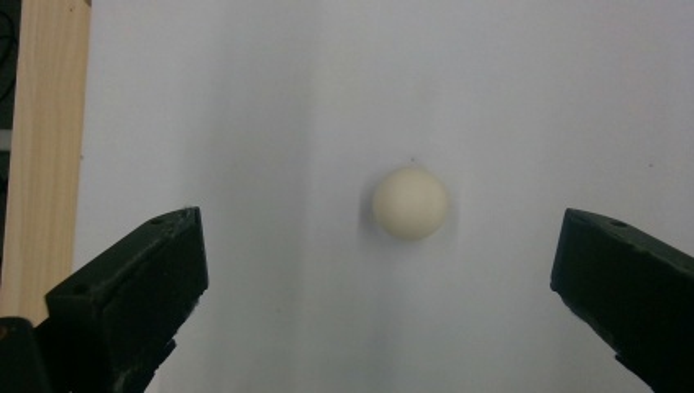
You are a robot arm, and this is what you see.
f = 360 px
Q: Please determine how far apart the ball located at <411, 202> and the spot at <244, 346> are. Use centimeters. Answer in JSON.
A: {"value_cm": 15}
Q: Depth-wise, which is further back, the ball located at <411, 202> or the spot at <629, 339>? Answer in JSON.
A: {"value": "ball located at <411, 202>"}
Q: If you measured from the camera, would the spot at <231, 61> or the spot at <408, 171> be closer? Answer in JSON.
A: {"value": "spot at <408, 171>"}
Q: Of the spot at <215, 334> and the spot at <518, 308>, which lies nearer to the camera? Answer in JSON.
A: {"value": "spot at <518, 308>"}
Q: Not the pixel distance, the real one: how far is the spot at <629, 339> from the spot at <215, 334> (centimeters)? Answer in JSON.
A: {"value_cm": 24}
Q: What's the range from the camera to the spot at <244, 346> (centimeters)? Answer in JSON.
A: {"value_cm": 24}
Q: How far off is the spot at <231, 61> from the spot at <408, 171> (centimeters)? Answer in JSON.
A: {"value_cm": 15}
